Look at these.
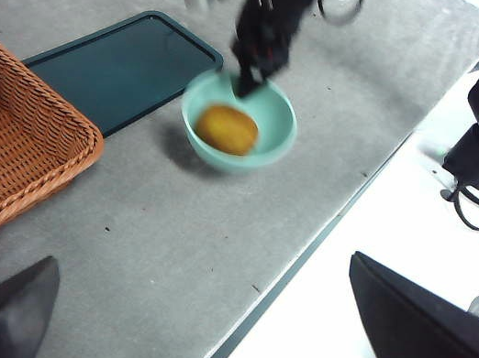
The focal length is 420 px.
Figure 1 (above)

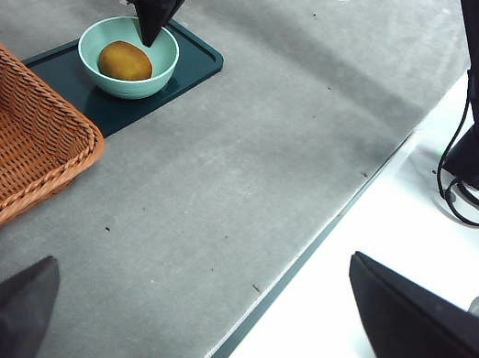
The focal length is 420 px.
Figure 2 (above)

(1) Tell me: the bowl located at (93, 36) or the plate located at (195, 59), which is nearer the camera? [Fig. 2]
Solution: the bowl
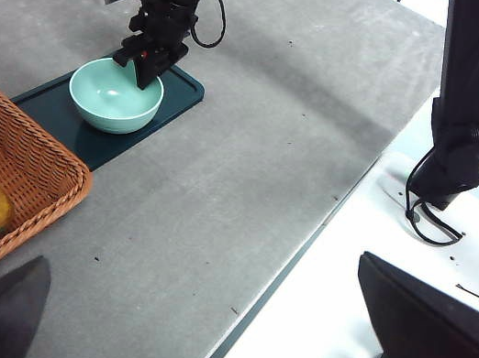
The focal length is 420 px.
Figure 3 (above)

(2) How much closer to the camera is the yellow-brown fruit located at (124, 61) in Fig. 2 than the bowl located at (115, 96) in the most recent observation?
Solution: 0.087 m
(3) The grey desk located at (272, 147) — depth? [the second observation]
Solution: about 0.525 m
